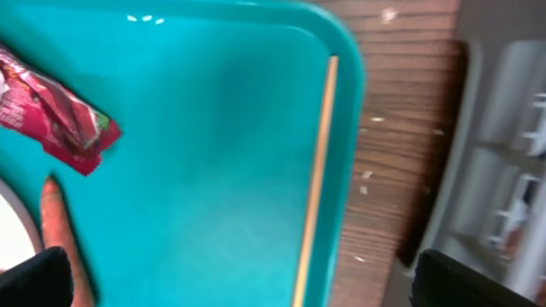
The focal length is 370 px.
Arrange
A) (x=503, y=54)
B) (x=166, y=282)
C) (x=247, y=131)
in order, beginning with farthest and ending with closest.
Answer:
(x=166, y=282) → (x=247, y=131) → (x=503, y=54)

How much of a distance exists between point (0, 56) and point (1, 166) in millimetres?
96

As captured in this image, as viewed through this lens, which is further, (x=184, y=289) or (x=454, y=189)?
(x=184, y=289)

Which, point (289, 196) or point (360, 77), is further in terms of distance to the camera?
point (289, 196)

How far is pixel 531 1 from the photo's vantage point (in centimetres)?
16.6

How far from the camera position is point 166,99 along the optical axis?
0.243 m

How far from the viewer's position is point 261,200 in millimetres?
264

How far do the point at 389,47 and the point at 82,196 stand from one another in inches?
9.49

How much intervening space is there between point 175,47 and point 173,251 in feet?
0.501

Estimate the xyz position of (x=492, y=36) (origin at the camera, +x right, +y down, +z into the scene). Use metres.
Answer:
(0.110, -0.059, 0.190)

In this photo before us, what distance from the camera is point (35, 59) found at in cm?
23.6

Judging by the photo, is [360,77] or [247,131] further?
[247,131]

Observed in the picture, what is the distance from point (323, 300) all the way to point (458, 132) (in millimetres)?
150

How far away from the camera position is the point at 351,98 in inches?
8.95

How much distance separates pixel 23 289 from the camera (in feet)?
0.237

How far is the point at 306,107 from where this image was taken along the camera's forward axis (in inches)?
9.53

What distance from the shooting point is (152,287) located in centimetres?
29.2

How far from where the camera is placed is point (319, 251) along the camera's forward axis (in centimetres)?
27.1

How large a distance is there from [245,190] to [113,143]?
100 mm

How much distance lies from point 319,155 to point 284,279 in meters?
0.103

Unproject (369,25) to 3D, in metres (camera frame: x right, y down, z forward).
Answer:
(0.059, -0.079, 0.228)

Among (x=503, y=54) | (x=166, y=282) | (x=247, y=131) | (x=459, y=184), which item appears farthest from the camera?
(x=166, y=282)

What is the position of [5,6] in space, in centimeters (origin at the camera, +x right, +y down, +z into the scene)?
(-18.0, -9.9, 22.5)
